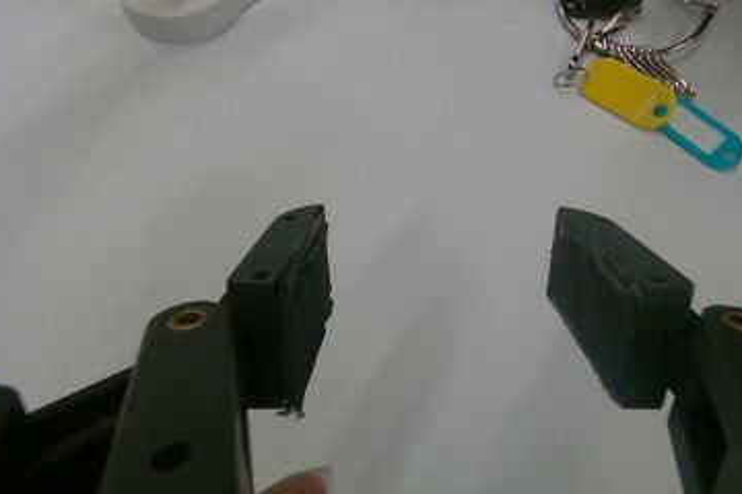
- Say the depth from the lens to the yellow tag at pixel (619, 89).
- 223 mm
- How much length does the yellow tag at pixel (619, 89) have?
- 46 mm
